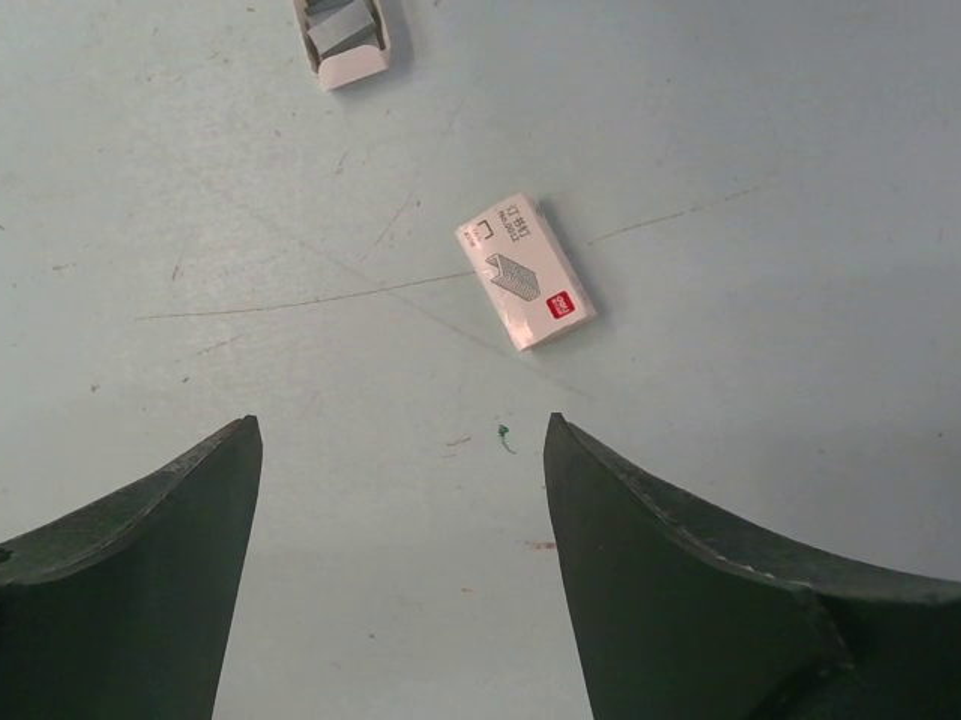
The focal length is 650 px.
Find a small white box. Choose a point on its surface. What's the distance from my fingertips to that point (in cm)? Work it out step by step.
Where the fingertips would meet: at (399, 433), depth ≈ 14.9 cm
Small white box: at (509, 243), depth ≈ 24.5 cm
Forward = object depth - fingertip depth = 24.5 - 14.9 = 9.6 cm
Right of the fingertips ≈ 4.1 cm
Down from the fingertips ≈ -6.1 cm
Straight-line distance = √(forward² + right² + down²) = √(9.6² + 4.1² + (-6.1)²) = 12.1 cm
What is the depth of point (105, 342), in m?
0.291
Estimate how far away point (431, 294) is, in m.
0.268
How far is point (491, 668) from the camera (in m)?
0.255
